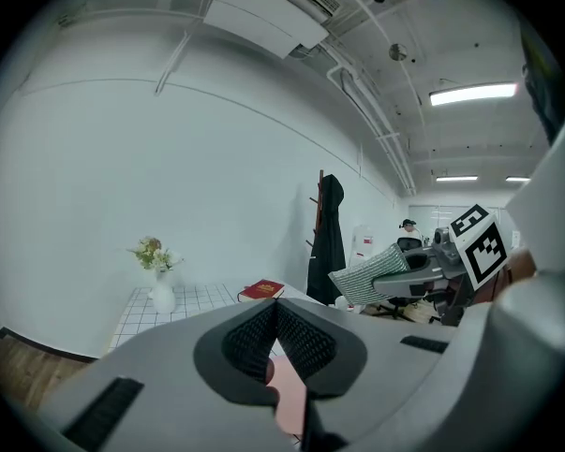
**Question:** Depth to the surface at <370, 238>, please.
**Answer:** It's 70.1 in away.

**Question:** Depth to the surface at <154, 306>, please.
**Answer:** It's 17.6 in away.

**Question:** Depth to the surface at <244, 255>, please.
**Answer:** It's 39.1 in away.

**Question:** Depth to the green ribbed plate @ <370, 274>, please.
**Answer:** It's 7.6 in away.

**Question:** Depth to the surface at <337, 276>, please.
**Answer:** It's 8.9 in away.

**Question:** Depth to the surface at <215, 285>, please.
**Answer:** It's 32.4 in away.

